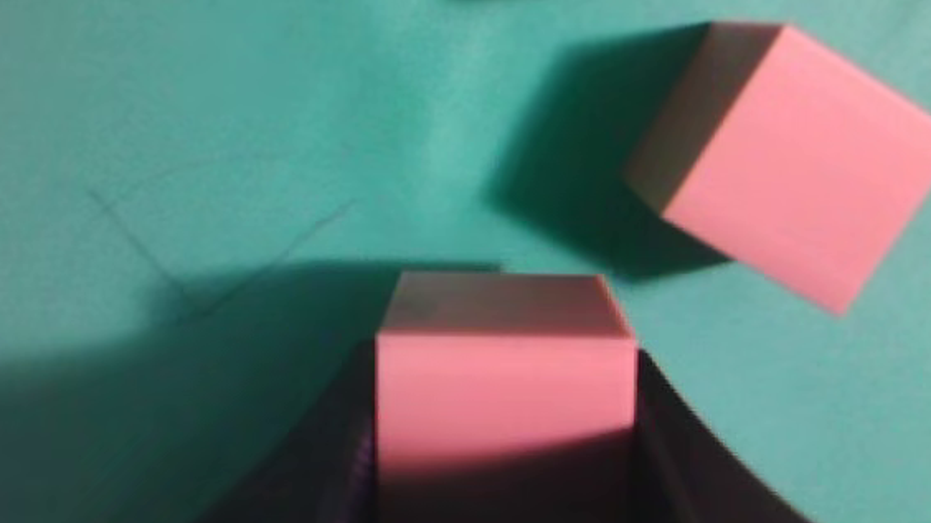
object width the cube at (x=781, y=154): 0.039m
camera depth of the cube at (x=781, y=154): 0.111m
